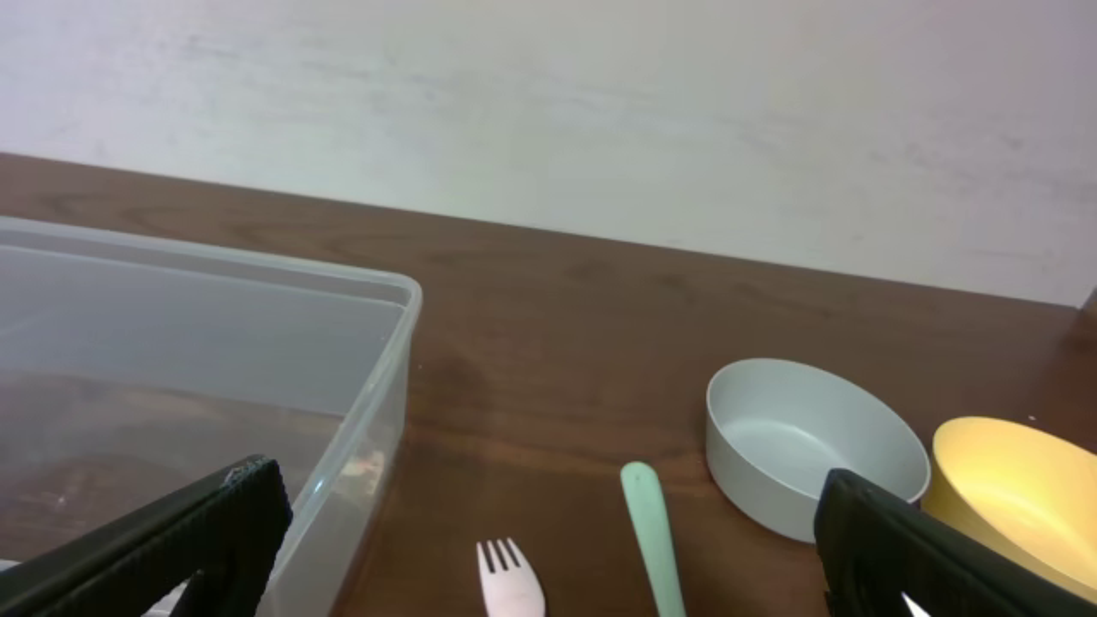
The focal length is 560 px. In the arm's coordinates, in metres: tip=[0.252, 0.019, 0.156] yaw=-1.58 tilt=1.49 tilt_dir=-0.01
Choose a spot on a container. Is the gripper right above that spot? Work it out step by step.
Container: pixel (797, 425)
Where the gripper would land: below the image
Error right in the image ≈ 0.176 m
Error up in the image ≈ 0.218 m
Image right, in the arm's axes = (cos(yaw), sin(yaw)) = (cos(-1.58), sin(-1.58)) = (-0.009, -1.000)
Image up, in the arm's axes = (-sin(yaw), cos(yaw)) = (1.000, -0.009)
Move = error right × image right + error up × image up = 0.176 × (-0.009, -1.000) + 0.218 × (1.000, -0.009) = (0.216, -0.178) m
Target = tip + move = (0.252, 0.019) + (0.216, -0.178) = (0.468, -0.159) m
Distance to move = √(0.216² + (-0.178)²) = 0.280 m
Lined up (within 0.02 m)? 0.280 ≥ 0.02, so no
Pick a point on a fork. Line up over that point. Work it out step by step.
Fork: pixel (508, 583)
Where the gripper would land: below the image
Error right in the image ≈ -0.007 m
Error up in the image ≈ 0.092 m
Image right, in the arm's axes = (cos(yaw), sin(yaw)) = (cos(-1.58), sin(-1.58)) = (-0.009, -1.000)
Image up, in the arm's axes = (-sin(yaw), cos(yaw)) = (1.000, -0.009)
Move = error right × image right + error up × image up = -0.007 × (-0.009, -1.000) + 0.092 × (1.000, -0.009) = (0.092, 0.006) m
Target = tip + move = (0.252, 0.019) + (0.092, 0.006) = (0.344, 0.025) m
Distance to move = √(0.092² + 0.006²) = 0.092 m
Already lined up (within 0.02 m)? 0.092 ≥ 0.02, so no
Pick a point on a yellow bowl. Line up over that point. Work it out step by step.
Yellow bowl: pixel (1012, 494)
Where the gripper would land: below the image
Error right in the image ≈ 0.292 m
Error up in the image ≈ 0.173 m
Image right, in the arm's axes = (cos(yaw), sin(yaw)) = (cos(-1.58), sin(-1.58)) = (-0.009, -1.000)
Image up, in the arm's axes = (-sin(yaw), cos(yaw)) = (1.000, -0.009)
Move = error right × image right + error up × image up = 0.292 × (-0.009, -1.000) + 0.173 × (1.000, -0.009) = (0.170, -0.294) m
Target = tip + move = (0.252, 0.019) + (0.170, -0.294) = (0.422, -0.275) m
Distance to move = √(0.170² + (-0.294)²) = 0.340 m
Already lined up (within 0.02 m)? 0.340 ≥ 0.02, so no
